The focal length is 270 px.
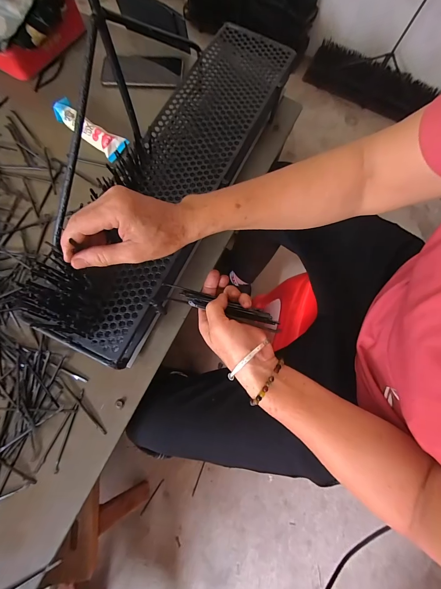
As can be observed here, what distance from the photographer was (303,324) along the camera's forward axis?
50.0cm

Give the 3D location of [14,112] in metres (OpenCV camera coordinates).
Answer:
(-0.400, -0.354, 0.523)

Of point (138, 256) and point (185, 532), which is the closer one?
point (138, 256)

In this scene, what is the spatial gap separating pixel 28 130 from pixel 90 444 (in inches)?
22.46

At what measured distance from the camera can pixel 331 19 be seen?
123.0cm

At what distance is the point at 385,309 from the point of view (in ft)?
1.136

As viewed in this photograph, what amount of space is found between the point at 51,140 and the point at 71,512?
0.607 meters

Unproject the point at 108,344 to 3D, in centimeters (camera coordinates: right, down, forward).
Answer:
(-14.0, 6.3, 33.5)

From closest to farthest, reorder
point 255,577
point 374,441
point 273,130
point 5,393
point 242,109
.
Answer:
point 374,441 < point 5,393 < point 242,109 < point 273,130 < point 255,577

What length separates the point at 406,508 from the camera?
252 mm

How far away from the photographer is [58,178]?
47.4 cm

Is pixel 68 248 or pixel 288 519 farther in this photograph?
pixel 288 519

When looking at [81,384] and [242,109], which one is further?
[242,109]

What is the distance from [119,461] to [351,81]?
1.837 metres

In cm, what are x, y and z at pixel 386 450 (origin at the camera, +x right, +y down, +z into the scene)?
(16.8, 15.7, 27.1)

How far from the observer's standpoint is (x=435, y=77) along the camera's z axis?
4.179 feet

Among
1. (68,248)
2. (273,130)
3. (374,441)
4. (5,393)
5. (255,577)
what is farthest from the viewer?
(255,577)

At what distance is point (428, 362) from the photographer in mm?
231

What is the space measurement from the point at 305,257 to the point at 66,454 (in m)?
0.527

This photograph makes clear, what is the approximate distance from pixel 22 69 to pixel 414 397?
836 millimetres

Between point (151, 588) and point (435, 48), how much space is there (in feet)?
7.465

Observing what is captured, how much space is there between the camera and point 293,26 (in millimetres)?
1261

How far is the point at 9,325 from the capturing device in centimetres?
40.7
